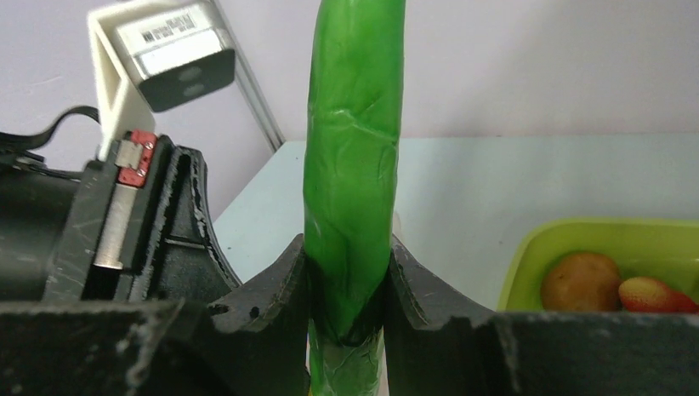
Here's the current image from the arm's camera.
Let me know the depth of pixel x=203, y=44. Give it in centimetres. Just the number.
14.8

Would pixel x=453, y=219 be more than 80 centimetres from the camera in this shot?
No.

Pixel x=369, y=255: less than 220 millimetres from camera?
Yes.

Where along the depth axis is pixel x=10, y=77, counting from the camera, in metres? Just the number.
0.482

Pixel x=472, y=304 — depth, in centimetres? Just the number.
8.0

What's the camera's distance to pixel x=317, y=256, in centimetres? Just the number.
10.4

